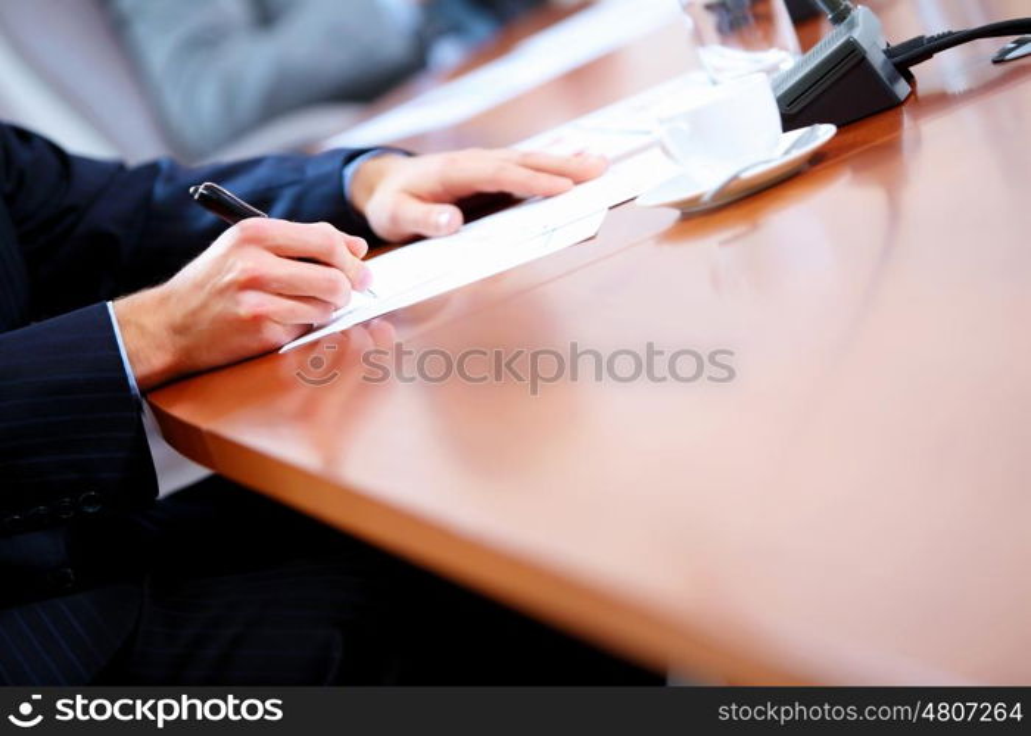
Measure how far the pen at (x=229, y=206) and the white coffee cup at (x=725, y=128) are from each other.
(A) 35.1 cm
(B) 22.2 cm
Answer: A
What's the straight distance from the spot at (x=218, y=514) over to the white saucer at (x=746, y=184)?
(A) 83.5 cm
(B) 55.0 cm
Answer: B
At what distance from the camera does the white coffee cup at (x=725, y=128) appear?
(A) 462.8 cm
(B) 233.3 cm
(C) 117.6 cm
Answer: C
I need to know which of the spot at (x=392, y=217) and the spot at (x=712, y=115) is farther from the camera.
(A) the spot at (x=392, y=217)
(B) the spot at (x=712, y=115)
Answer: A
